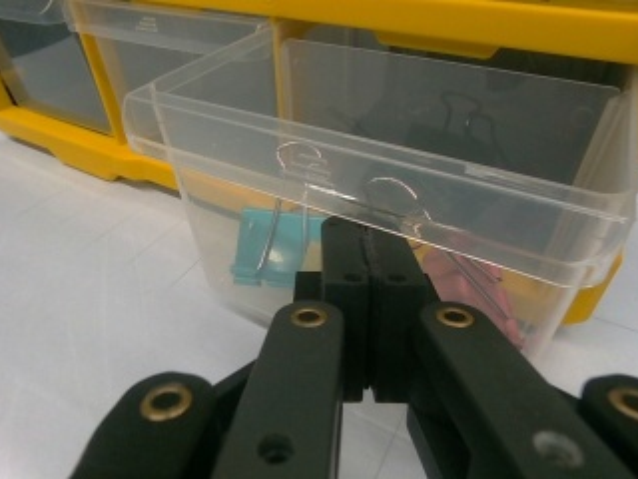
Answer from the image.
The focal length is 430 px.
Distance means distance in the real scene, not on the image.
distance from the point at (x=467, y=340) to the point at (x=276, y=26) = 13 cm.
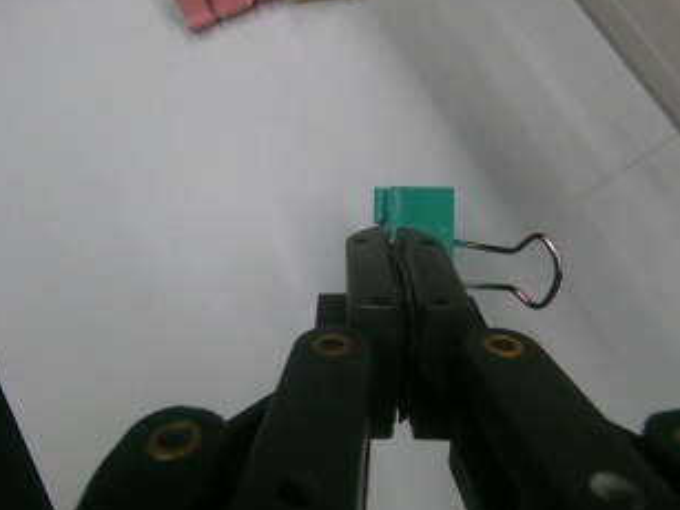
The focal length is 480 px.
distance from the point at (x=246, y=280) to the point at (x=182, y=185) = 4 cm.
